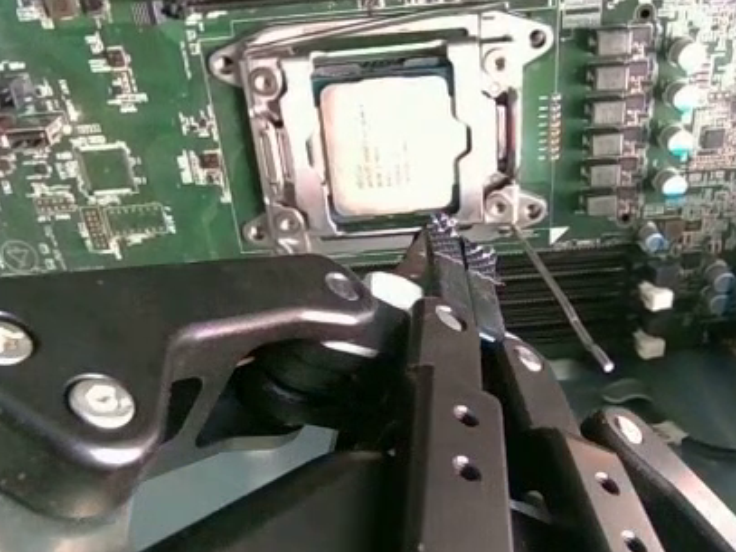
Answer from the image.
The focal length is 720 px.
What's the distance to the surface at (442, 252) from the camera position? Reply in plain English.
Estimated at 149 millimetres.
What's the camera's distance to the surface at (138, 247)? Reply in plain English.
That's 252 millimetres.
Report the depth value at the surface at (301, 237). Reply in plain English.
Looks like 247 millimetres.
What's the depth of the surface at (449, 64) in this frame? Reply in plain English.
215 millimetres from the camera.
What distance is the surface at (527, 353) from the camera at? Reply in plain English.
The depth is 125 millimetres.
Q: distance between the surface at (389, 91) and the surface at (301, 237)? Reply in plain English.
Best guess: 59 millimetres.
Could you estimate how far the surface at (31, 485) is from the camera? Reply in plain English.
Maybe 67 millimetres.
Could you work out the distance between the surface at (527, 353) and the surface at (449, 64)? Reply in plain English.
They're about 118 millimetres apart.
